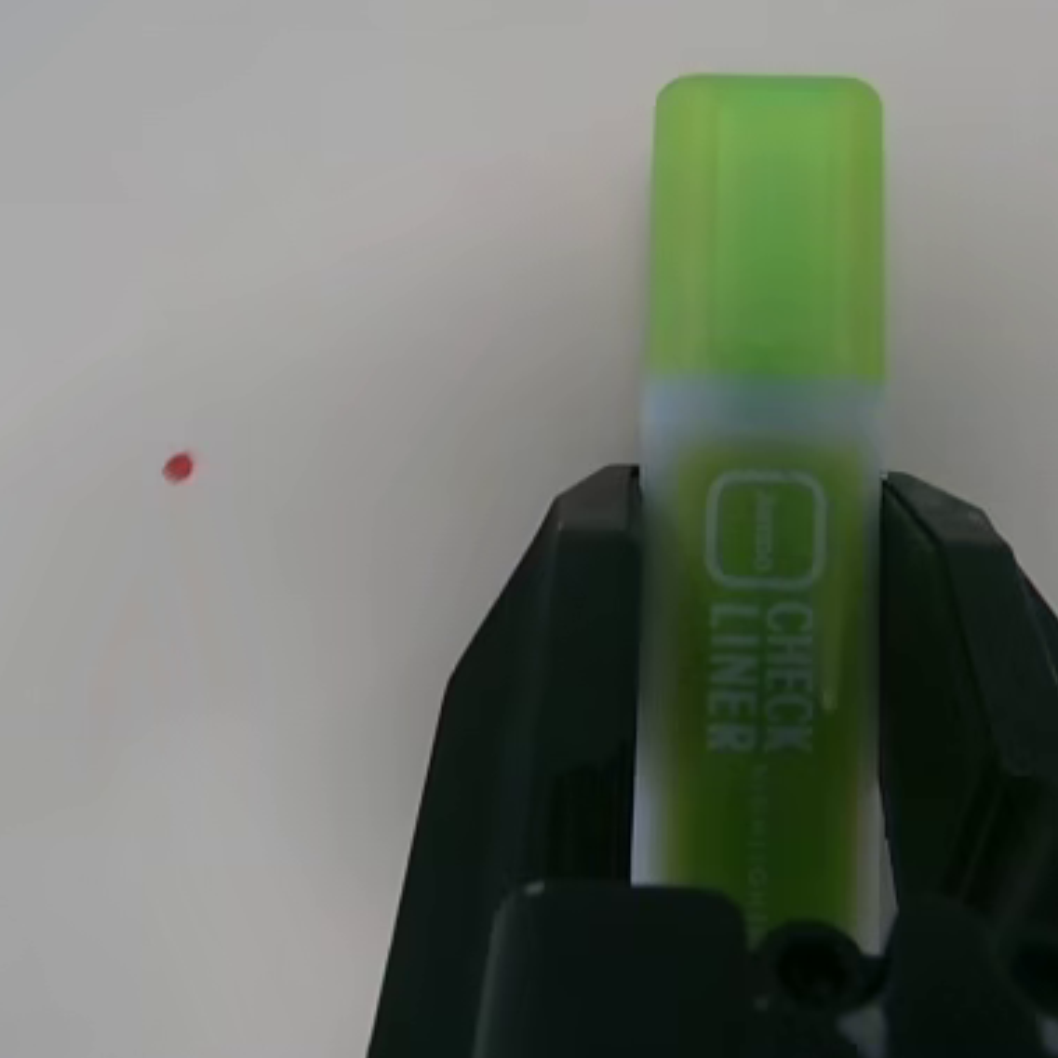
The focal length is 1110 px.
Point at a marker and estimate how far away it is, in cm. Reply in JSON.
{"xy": [763, 395], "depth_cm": 10.6}
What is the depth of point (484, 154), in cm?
15.7
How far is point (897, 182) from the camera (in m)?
0.145
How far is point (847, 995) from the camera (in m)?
0.061
